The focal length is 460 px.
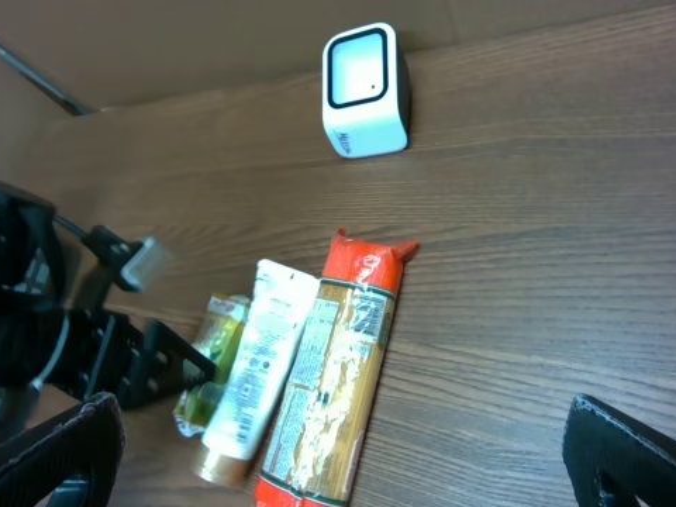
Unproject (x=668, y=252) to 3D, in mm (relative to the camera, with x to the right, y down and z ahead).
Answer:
(264, 0, 360)

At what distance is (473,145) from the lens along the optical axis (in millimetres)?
485

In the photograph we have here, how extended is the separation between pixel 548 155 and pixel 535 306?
0.155 m

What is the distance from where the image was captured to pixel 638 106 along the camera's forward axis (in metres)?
0.423

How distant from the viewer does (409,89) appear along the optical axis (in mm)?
537

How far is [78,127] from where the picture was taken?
91.3 centimetres

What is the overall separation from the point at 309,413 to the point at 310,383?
0.082 feet

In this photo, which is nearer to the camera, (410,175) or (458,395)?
(458,395)

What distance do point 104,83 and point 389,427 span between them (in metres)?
0.834

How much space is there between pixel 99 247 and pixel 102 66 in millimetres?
613

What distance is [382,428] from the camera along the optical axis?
0.398 metres

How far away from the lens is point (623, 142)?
0.415 meters

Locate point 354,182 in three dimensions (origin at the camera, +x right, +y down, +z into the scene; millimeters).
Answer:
(19, -83, 535)

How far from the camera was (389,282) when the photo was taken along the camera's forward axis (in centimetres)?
42.5

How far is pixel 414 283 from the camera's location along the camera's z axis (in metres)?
0.445

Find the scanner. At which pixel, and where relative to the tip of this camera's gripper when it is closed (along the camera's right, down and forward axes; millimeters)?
[362, 88], offset (27, -214, 400)

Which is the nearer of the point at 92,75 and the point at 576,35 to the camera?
the point at 576,35

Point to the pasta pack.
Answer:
[333,380]
